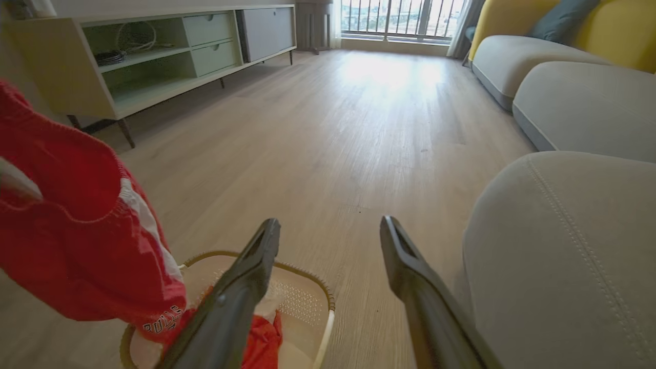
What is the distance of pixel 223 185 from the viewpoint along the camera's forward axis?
36.36 inches

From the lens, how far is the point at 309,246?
2.289 ft

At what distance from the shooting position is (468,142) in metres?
1.21

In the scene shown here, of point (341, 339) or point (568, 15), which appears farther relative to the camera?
point (568, 15)

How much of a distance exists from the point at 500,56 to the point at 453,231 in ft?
5.17

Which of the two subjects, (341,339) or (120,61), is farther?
(120,61)

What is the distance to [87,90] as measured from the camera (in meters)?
0.95

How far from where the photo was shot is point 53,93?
100.8cm

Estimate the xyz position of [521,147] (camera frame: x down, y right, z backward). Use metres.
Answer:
(-0.173, 0.921, -1.177)

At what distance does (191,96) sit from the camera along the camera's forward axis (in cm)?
174.4

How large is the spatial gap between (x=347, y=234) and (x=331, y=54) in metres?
2.91

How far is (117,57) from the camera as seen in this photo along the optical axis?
1023 millimetres

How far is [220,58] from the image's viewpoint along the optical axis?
1.52m

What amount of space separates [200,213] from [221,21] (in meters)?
1.26

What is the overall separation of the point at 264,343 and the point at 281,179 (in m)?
0.59

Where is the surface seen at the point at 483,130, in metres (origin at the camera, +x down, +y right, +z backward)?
(-0.280, 0.821, -1.321)

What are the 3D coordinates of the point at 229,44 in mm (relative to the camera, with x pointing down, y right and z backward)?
(-877, -613, -1575)

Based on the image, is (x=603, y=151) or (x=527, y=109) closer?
(x=603, y=151)

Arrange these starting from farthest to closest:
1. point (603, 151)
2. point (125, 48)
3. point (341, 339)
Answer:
point (125, 48) → point (603, 151) → point (341, 339)

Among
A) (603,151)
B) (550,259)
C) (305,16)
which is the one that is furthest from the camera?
(305,16)

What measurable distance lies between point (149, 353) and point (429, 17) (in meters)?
4.04

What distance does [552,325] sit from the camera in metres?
0.26

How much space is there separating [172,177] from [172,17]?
2.795 feet
